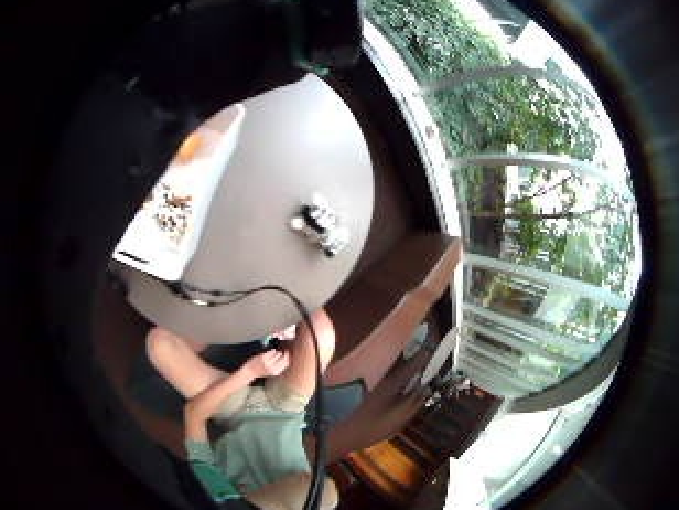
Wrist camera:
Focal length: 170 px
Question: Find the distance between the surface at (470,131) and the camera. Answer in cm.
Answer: Approximately 80.6 centimetres.

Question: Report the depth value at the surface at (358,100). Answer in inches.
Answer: 37.7 inches.

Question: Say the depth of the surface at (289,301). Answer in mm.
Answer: Roughly 487 millimetres from the viewpoint.

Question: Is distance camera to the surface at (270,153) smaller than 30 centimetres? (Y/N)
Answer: N

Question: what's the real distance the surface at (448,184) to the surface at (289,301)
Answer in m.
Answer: The distance is about 1.504 metres.

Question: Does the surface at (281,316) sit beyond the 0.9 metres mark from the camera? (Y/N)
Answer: N

